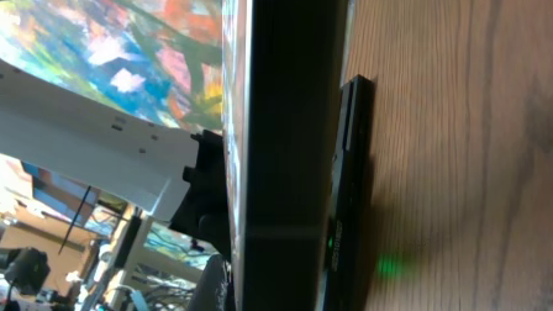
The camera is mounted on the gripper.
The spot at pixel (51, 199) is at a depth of 2550 millimetres.
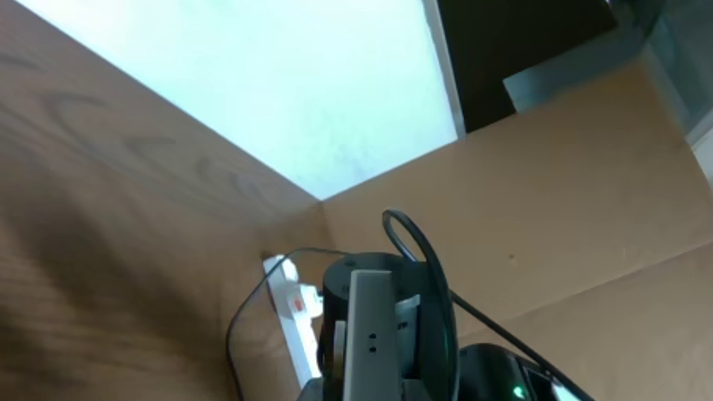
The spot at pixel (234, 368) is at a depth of 571 millimetres.
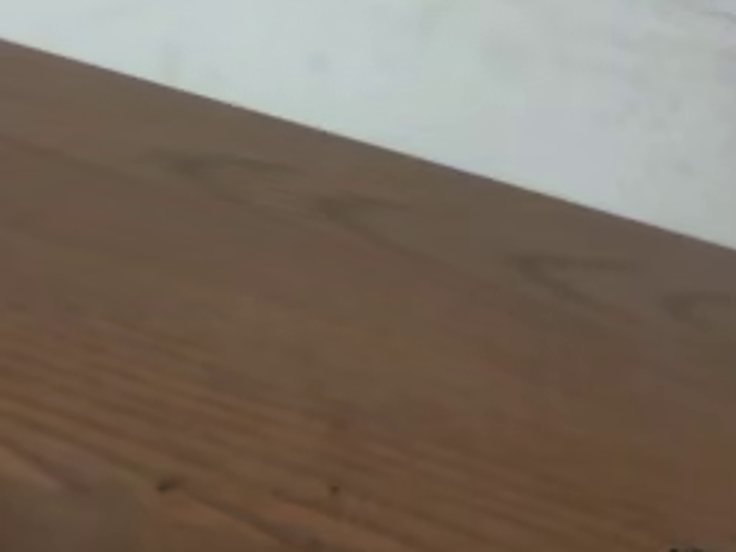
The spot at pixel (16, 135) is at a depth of 483 millimetres.
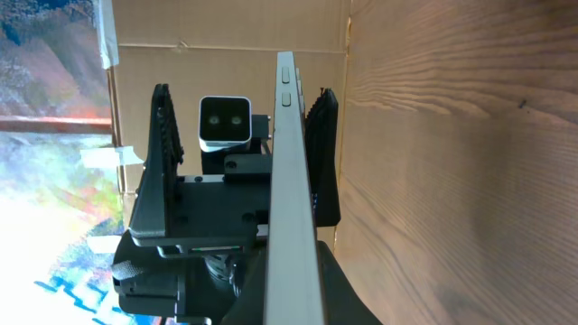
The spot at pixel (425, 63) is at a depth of 385 millimetres.
